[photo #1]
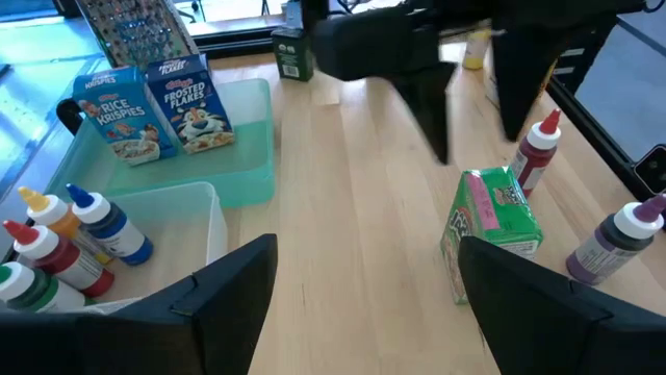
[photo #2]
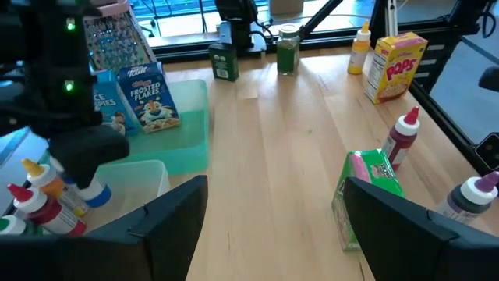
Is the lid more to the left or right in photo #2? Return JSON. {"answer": "right"}
